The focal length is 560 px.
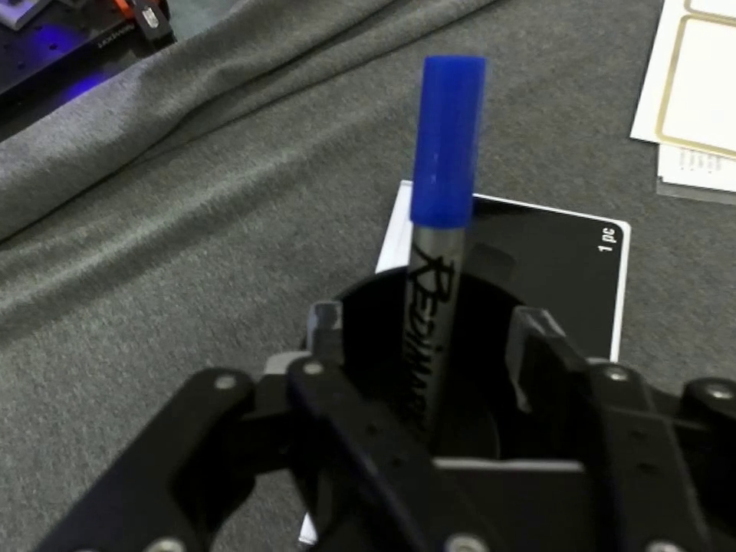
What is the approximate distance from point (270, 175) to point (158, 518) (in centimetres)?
27.3

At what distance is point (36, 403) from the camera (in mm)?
284

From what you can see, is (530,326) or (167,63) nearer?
(530,326)

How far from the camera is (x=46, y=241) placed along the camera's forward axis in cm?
31.6

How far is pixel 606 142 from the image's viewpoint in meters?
0.344

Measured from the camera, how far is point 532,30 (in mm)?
382

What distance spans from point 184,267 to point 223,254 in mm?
23

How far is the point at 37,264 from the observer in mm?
315

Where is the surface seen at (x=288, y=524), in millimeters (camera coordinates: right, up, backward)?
(-37, -116, -260)

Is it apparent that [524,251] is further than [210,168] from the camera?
No

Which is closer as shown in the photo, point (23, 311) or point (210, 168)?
point (23, 311)

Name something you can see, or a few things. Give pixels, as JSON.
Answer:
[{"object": "black cup", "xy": [370, 294]}]

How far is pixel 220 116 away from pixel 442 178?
0.255 metres

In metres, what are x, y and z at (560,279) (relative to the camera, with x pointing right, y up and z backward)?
(0.097, -0.002, -0.293)

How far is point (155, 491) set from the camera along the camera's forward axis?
83mm

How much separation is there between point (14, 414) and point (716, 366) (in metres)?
0.356

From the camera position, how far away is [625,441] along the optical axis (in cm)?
9.6

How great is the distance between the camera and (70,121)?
0.325 metres
